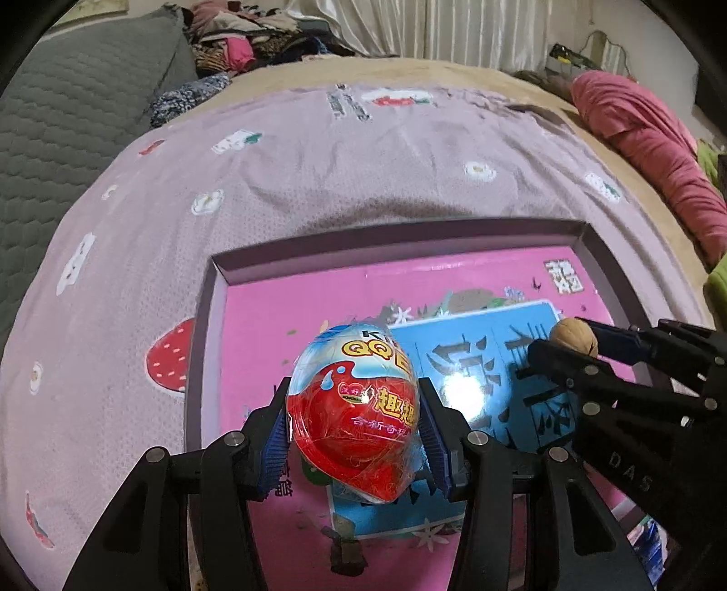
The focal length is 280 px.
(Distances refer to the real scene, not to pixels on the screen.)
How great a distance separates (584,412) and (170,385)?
0.703ft

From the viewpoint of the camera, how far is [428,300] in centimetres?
17.2

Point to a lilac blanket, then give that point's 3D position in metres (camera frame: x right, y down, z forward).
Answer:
(363, 172), at (0.005, -0.128, 0.238)

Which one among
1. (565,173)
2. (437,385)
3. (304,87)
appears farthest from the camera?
(304,87)

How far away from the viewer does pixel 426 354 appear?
0.508 ft

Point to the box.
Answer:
(317, 247)

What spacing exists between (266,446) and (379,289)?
4.86 inches

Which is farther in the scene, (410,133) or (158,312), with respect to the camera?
(410,133)

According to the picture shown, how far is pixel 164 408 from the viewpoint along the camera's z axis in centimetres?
13.8

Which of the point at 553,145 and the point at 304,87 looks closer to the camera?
the point at 553,145

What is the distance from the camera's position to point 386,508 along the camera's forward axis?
0.114 meters

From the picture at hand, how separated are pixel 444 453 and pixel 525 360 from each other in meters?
0.109

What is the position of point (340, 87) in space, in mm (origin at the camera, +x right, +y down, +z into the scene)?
(-37, -448, 432)

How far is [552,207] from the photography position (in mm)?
214

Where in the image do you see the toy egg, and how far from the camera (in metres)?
(353, 411), 0.082 metres

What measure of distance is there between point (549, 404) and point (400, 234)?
0.144m

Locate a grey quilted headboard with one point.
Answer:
(68, 113)

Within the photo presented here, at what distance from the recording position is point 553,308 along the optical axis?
0.167m

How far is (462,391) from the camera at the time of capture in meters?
0.143

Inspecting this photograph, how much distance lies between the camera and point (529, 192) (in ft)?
0.740

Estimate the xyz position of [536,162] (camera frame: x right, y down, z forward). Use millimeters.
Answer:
(216, -180, 256)
